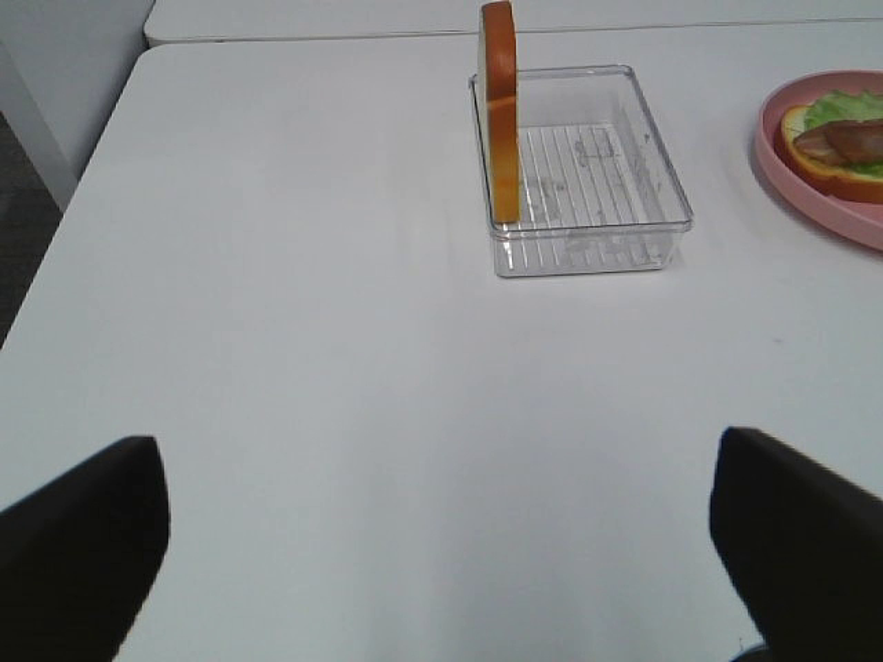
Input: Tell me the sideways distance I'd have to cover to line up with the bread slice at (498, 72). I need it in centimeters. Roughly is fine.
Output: 4 to the right
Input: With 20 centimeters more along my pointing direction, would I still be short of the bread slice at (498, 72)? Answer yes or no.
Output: yes
